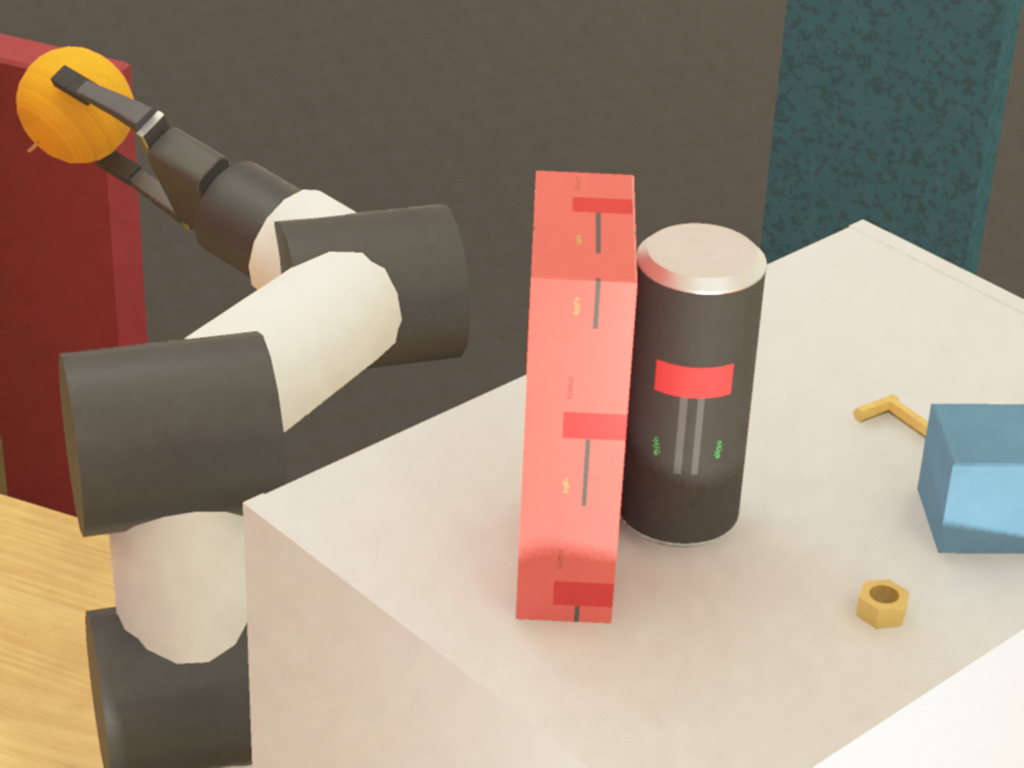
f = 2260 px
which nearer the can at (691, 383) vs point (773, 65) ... can at (691, 383)
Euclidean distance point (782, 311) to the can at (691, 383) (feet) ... 0.8
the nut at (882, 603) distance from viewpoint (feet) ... 3.0
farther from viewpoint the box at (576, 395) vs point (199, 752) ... point (199, 752)
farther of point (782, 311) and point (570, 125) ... point (570, 125)
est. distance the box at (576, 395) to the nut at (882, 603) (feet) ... 0.5
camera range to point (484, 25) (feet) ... 13.3
